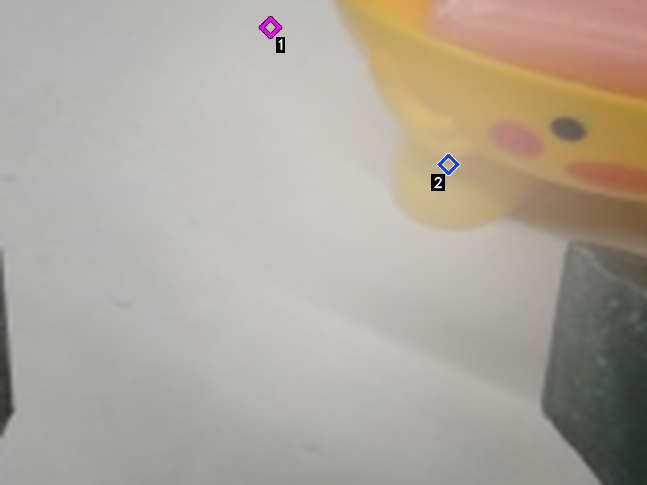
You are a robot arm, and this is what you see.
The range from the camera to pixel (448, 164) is 19 cm.
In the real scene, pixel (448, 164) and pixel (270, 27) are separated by 8 cm, point to point.
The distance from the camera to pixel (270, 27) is 24 cm.
